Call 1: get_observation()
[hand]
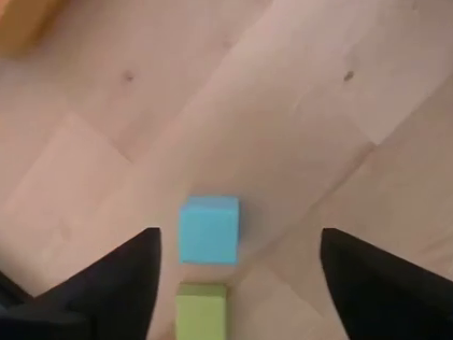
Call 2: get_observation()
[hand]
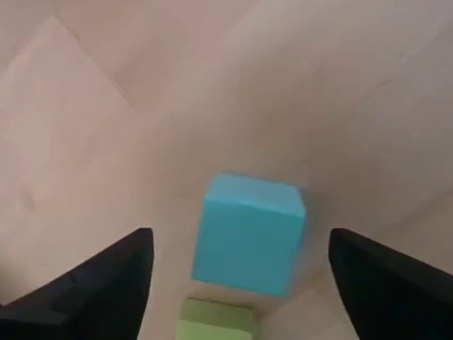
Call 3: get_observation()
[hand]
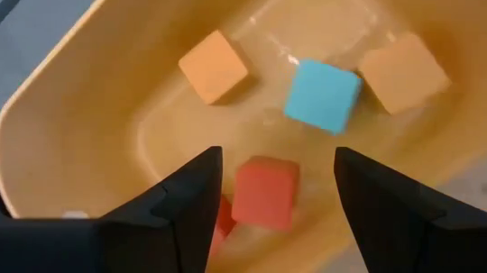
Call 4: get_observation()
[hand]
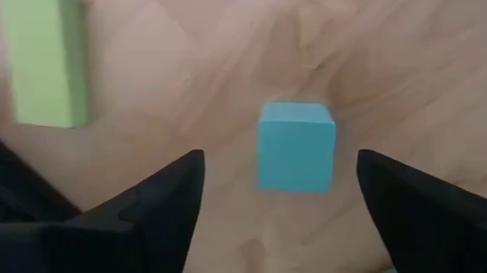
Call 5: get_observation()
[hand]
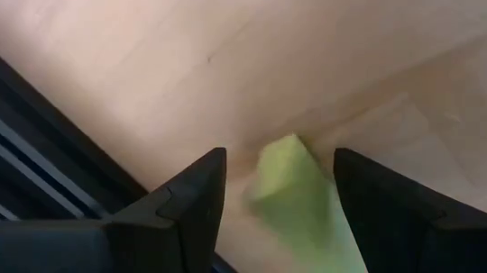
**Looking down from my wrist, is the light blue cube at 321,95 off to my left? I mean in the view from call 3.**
No.

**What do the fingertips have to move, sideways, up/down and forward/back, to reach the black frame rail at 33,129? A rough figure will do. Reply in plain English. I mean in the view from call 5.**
About 10 centimeters to the left, 1 centimeter up and 2 centimeters forward.

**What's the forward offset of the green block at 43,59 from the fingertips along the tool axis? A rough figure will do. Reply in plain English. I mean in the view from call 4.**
4 centimeters or so.

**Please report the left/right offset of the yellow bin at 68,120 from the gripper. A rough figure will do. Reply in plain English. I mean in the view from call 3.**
Around 11 centimeters to the left.

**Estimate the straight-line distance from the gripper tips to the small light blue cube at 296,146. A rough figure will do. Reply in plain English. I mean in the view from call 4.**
It's 1 centimeter.

